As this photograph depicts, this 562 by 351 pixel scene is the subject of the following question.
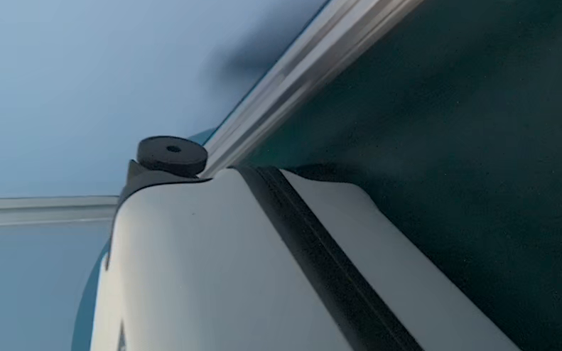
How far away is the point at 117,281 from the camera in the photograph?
0.298m

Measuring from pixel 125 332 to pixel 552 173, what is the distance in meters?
0.249

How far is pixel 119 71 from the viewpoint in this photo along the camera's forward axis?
0.482 meters

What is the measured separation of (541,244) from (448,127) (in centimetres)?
10.2

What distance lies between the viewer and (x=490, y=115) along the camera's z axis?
0.301 metres

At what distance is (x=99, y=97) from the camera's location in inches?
20.80

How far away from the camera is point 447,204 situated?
34.0cm

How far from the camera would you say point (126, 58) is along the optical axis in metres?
0.460

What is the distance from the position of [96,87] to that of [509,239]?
1.349ft

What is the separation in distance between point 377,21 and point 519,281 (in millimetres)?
179

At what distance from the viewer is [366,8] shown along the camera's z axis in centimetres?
29.3

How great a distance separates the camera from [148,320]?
254 mm

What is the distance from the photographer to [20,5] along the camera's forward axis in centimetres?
37.5

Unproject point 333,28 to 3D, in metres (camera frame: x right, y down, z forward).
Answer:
(0.038, -0.096, 0.322)

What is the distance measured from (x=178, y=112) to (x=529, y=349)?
442mm

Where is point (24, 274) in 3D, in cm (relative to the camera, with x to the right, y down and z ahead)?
(-41.0, 14.5, 85.5)

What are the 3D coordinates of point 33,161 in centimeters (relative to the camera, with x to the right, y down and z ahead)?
(-33.1, -2.2, 69.7)
